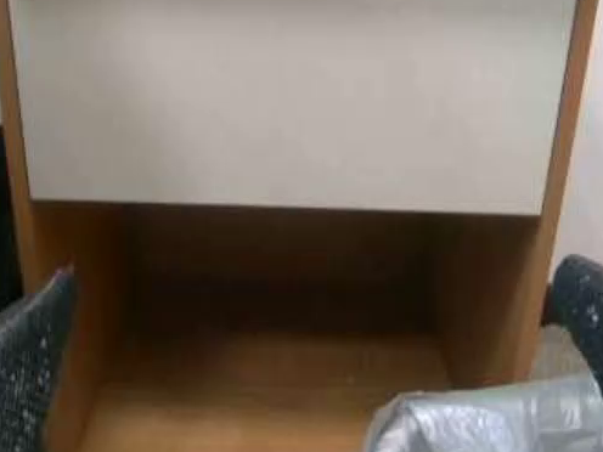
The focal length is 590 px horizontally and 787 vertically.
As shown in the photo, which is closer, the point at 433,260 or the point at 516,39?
the point at 516,39

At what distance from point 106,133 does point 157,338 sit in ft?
0.998

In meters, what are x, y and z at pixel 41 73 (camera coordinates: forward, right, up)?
(0.390, -0.175, 0.077)

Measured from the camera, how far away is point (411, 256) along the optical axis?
773 mm

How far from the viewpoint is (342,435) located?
57.8 cm

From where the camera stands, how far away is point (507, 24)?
1.283 ft

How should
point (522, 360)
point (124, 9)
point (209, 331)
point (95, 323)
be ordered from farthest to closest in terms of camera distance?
point (209, 331), point (95, 323), point (522, 360), point (124, 9)

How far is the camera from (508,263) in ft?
1.646

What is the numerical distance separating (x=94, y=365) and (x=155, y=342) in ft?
0.298

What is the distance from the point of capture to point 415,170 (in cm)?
42.2

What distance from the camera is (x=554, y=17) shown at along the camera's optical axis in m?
0.391

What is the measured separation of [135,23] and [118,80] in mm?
32

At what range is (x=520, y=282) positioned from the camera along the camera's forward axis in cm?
47.7

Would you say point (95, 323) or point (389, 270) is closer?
point (95, 323)

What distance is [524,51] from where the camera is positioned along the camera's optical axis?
39.7 centimetres

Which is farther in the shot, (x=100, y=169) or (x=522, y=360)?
(x=522, y=360)

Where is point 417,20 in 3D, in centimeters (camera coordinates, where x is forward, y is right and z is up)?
(38.8, 7.5, 9.9)

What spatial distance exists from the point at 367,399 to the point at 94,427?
0.276 metres

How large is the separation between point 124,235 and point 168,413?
0.604 ft

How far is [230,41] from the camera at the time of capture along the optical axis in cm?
38.8

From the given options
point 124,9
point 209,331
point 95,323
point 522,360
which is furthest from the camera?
point 209,331

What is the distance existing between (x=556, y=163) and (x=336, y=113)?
6.21 inches

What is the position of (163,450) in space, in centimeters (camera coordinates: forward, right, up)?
(55.0, -13.0, -15.9)
